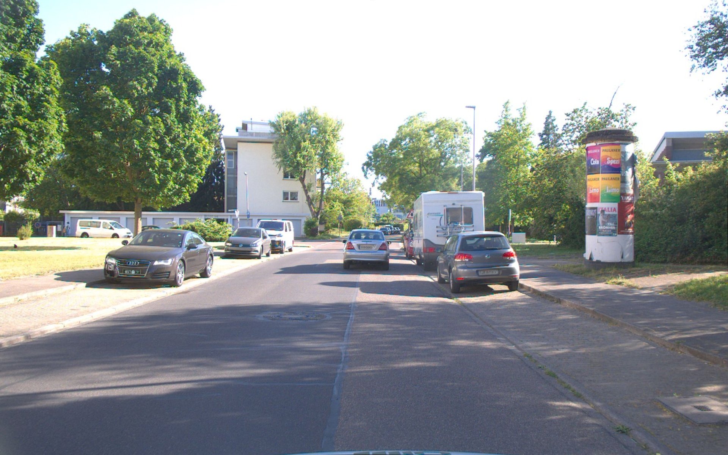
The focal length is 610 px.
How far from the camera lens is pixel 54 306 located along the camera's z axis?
11788mm

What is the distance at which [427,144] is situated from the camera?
68458 mm

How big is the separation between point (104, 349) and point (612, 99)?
142 ft

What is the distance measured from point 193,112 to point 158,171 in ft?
10.8

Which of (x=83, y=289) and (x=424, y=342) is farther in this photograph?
(x=83, y=289)

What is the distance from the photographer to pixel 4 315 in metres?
10.5

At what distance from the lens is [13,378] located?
20.8ft

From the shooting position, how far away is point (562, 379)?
6702mm

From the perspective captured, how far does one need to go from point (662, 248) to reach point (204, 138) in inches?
880

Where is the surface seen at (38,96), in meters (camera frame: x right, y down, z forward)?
(-11.88, -4.34, 21.96)

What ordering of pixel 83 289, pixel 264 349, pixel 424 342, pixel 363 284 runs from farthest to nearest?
1. pixel 363 284
2. pixel 83 289
3. pixel 424 342
4. pixel 264 349

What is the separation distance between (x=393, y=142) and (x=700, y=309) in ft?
199

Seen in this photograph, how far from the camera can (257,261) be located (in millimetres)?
27077

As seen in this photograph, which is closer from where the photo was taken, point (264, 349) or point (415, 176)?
point (264, 349)

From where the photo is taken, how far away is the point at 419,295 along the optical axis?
48.5 ft

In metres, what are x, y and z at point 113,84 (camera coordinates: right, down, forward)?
(-12.05, -6.24, 28.76)

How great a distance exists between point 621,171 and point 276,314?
1251 centimetres

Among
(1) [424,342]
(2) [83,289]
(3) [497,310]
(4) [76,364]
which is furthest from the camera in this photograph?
(2) [83,289]

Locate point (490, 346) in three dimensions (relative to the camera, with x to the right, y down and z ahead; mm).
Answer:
(1660, 1606, 8414)

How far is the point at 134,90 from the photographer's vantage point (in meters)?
28.0

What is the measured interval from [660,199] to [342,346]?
18.3 metres

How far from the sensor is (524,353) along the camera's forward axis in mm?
8050
